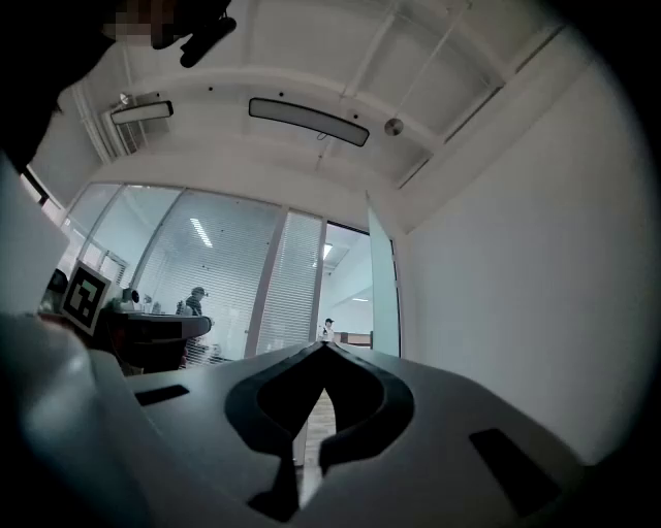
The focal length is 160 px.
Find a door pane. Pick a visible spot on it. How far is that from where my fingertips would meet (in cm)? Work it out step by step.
Where the fingertips would meet: pixel (319, 337), depth ≈ 10.7 cm
Door pane: pixel (290, 297), depth ≈ 124.7 cm
Ahead = object depth − fingertip depth = 124.7 − 10.7 = 114.0 cm
Right of the fingertips ≈ -31.2 cm
Down from the fingertips ≈ 21.9 cm
Straight-line distance = √(ahead² + right² + down²) = √(114.0² + (-31.2)² + 21.9²) = 120.2 cm
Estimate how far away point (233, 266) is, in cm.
117.5
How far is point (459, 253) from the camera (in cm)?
123.2
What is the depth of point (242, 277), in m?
1.17
